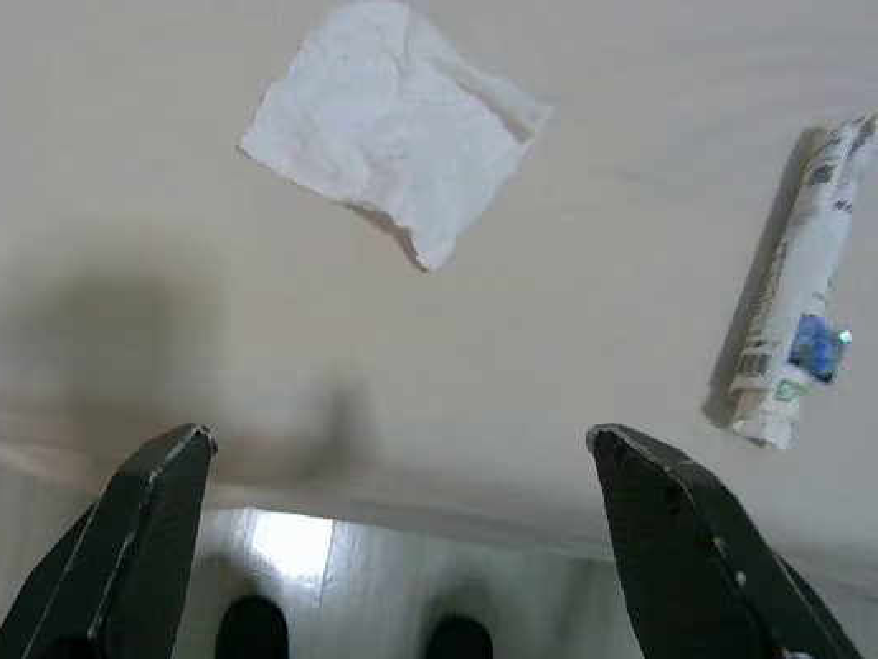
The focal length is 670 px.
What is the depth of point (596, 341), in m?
0.265
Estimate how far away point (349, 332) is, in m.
0.251
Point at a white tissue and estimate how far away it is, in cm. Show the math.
Position in the image: (380, 119)
Edges: (295, 57), (493, 198)
Apparent span = √((493 - 295)² + (198 - 57)²) = 243 px
Actual span ≈ 9.6 cm
Distance from the camera = focal length × actual span / apparent span = 670 × 9.6 / 243 = 26.5 cm
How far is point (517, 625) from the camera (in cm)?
66.5
